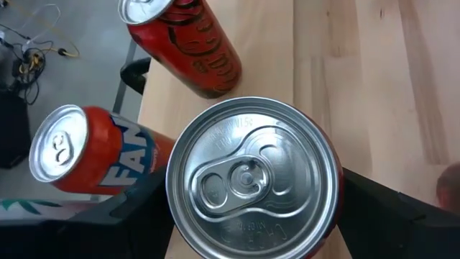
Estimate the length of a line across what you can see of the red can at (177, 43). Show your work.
True size ≈ 6.1 cm
Endpoints: (154, 57), (217, 20)
Apparent size = sqrt((217 - 154)^2 + (57 - 20)^2) = 73 px
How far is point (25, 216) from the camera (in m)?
0.131
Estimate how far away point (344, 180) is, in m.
0.085
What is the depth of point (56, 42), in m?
2.184
